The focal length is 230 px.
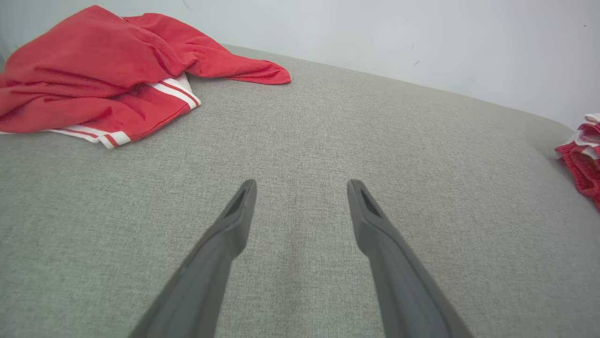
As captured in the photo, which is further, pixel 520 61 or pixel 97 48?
pixel 520 61

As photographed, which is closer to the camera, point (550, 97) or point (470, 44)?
point (470, 44)

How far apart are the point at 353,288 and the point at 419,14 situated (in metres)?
0.586

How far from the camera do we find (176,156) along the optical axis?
18.8 cm

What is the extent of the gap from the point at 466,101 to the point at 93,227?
54.6 cm

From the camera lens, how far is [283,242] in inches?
6.34

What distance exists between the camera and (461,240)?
19.0 cm

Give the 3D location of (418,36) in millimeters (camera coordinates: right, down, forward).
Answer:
(280, -296, 529)

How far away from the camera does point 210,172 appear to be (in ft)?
0.605

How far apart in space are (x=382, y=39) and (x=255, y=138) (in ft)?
1.569

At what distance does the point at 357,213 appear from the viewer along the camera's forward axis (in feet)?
0.282

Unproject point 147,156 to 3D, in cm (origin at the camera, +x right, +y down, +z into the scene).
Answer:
(-12.2, -0.5, 18.3)

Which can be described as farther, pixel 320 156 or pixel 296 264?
pixel 320 156

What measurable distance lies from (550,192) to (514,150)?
7.0 centimetres

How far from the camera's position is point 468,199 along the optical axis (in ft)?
0.719

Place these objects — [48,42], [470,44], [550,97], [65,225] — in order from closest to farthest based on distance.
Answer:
[65,225] → [48,42] → [470,44] → [550,97]

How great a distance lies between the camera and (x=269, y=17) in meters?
0.503

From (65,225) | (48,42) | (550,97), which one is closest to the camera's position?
(65,225)

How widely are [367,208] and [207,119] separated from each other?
0.188 meters

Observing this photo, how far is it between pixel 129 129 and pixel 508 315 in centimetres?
32.8

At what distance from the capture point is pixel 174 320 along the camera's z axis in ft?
0.171

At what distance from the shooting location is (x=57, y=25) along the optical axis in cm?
18.3

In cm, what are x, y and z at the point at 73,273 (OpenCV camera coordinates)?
(-13.4, 6.6, 12.9)
